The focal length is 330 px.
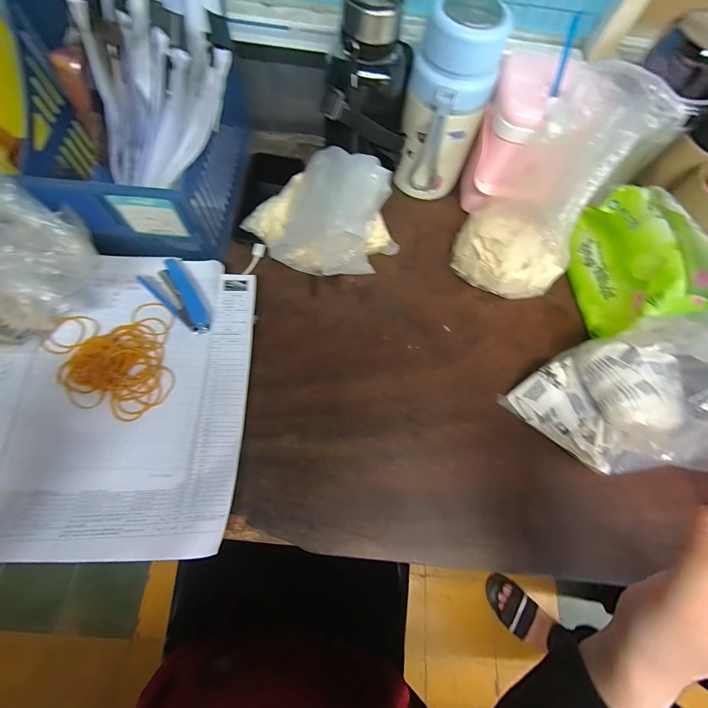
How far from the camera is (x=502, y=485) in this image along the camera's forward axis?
0.352 meters

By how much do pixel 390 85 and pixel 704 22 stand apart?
30.2 centimetres

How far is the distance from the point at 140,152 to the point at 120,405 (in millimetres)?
241

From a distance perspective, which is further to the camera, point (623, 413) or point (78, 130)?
point (78, 130)

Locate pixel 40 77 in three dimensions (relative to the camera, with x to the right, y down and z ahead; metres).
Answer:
(-0.304, -0.268, 0.317)

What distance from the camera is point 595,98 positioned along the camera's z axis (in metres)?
0.310

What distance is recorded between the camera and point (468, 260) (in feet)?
1.386

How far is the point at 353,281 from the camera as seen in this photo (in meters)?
0.432

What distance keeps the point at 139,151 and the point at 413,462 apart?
0.405 meters

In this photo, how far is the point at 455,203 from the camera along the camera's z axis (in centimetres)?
48.8

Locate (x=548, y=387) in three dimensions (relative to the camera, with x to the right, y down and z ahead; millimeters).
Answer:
(221, 39, 370)

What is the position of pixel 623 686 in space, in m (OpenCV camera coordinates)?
(0.174, 0.215, 0.211)

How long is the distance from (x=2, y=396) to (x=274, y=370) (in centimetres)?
25.6

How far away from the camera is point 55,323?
1.094 feet

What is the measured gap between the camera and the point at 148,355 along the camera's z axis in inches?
13.66

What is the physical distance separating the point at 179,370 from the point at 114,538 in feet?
0.517

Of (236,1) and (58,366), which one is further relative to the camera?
(236,1)

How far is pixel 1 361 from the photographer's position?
12.65 inches

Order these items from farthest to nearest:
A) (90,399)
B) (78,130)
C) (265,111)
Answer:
(265,111), (78,130), (90,399)

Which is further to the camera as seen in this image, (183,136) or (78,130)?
(78,130)

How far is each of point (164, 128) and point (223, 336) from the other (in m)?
0.197

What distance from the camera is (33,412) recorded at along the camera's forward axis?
313 millimetres

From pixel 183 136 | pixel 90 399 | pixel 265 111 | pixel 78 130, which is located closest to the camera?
pixel 183 136
